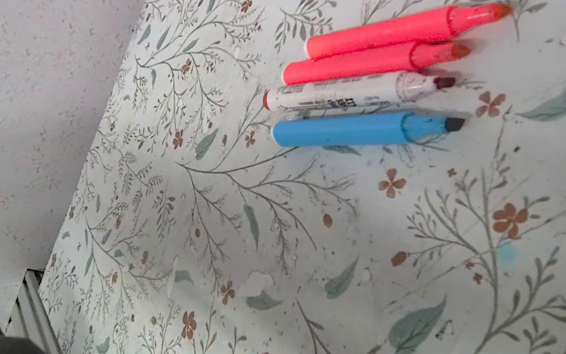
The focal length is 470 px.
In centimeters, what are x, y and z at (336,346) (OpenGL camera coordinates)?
(2.4, -7.9, -24.2)

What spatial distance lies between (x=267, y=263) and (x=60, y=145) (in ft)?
1.59

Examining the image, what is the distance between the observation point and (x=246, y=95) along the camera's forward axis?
0.36 meters

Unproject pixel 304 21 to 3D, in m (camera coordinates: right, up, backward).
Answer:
(0.012, 0.103, -0.337)

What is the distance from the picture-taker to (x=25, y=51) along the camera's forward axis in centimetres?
59.5

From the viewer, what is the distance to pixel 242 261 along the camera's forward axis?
312mm

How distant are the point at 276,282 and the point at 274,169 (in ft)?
0.23

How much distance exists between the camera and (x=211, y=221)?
352mm

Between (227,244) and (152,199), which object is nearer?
(227,244)

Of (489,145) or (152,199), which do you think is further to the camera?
(152,199)

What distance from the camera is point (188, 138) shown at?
413mm

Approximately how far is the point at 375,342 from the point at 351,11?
0.19 metres

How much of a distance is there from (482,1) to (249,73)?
0.587 feet

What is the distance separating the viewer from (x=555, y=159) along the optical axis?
198 millimetres

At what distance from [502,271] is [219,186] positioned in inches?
8.24

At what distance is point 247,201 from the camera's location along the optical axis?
0.33 meters

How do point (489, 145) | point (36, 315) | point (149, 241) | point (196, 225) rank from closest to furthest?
1. point (489, 145)
2. point (196, 225)
3. point (149, 241)
4. point (36, 315)

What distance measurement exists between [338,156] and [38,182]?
53.1 centimetres

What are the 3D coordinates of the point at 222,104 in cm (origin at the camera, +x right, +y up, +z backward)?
(-5.3, 5.7, -38.6)

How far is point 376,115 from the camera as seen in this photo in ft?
0.82

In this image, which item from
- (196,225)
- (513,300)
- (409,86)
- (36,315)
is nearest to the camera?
(513,300)

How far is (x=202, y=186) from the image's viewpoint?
0.37 meters

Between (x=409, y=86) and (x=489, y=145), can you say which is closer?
(x=489, y=145)
